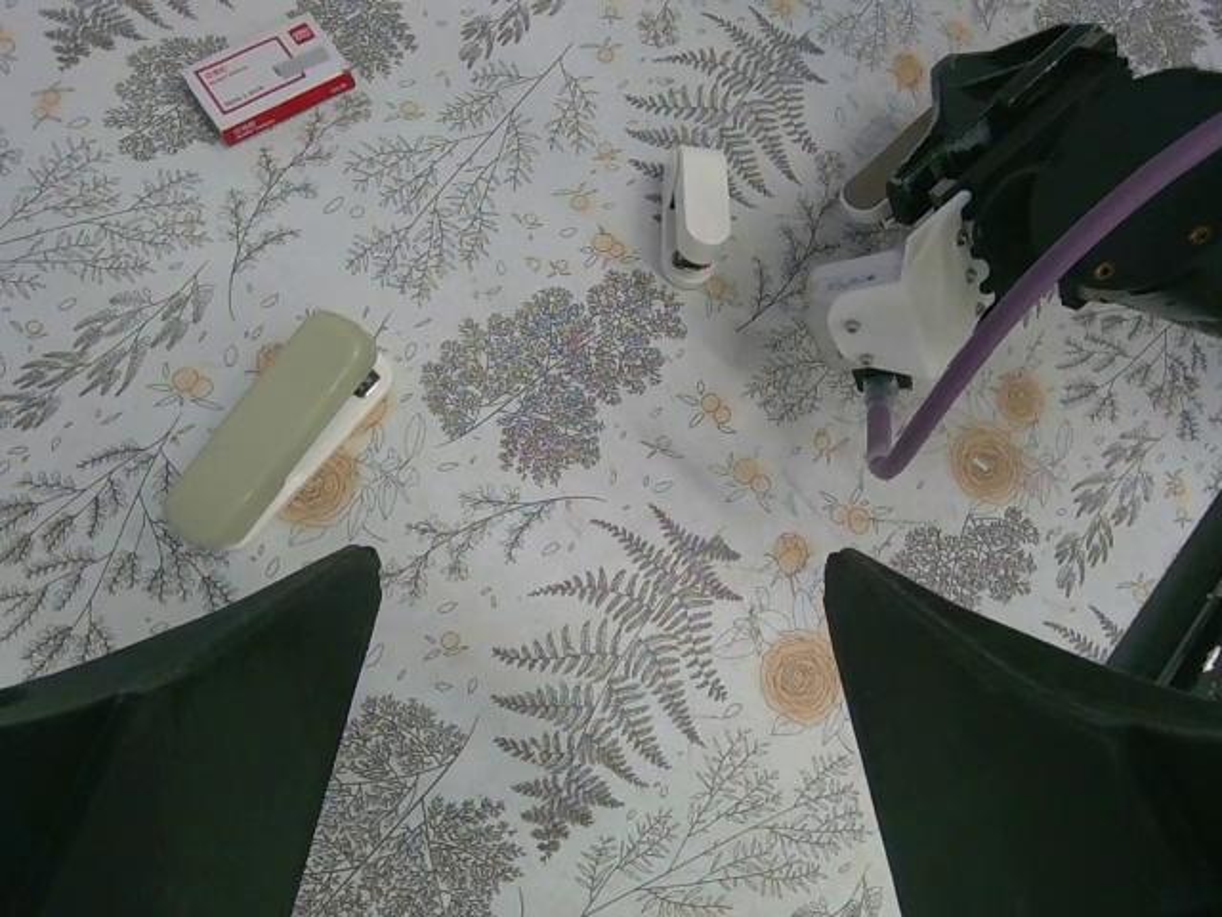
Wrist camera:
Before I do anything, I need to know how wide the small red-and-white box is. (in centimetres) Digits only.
3.8
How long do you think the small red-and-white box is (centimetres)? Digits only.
6.7
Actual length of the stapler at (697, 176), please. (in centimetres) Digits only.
6.4
